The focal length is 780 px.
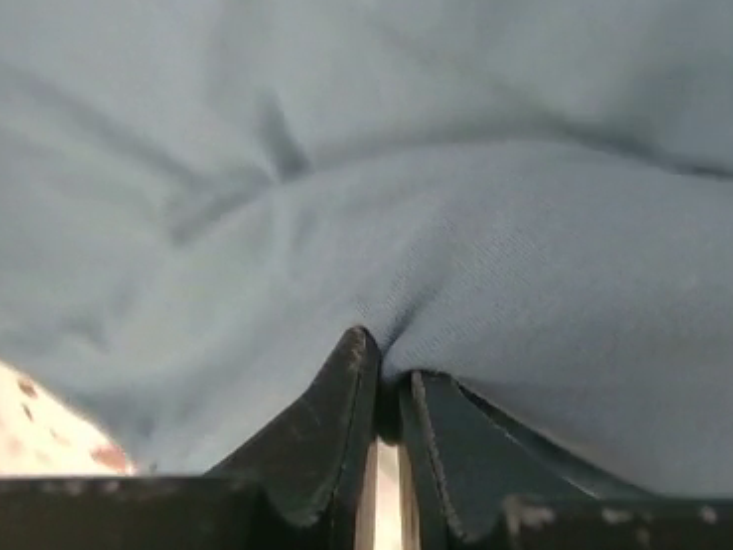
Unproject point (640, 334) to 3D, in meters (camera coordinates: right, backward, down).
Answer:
(0.070, -0.197, 0.015)

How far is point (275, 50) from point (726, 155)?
12.8 cm

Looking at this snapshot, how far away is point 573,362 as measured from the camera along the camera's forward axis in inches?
8.04

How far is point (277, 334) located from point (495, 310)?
8.2 centimetres

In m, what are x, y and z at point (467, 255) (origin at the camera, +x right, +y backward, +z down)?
(0.027, -0.208, -0.005)

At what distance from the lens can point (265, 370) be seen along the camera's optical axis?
0.264 meters

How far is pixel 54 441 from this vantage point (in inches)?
13.47

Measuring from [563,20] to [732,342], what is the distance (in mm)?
91

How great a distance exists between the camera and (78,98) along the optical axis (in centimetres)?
26.8

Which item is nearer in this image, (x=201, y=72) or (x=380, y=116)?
(x=380, y=116)

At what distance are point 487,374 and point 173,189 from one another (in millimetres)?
123

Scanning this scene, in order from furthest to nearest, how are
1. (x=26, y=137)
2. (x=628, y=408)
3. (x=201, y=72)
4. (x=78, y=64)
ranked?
(x=26, y=137) → (x=78, y=64) → (x=201, y=72) → (x=628, y=408)

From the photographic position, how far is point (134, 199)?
0.273m

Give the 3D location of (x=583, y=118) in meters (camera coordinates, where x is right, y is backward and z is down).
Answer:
(0.056, -0.198, -0.040)

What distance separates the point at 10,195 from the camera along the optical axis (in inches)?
11.80

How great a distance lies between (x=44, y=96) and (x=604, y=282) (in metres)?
0.200

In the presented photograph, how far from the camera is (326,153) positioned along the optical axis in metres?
0.233

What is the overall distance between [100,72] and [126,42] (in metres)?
0.016

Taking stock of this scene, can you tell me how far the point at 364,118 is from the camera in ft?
0.732

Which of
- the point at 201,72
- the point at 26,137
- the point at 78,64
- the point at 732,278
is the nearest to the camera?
the point at 732,278

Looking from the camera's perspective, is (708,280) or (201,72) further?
(201,72)

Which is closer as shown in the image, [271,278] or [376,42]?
[376,42]

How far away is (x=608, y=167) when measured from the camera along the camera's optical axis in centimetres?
19.6
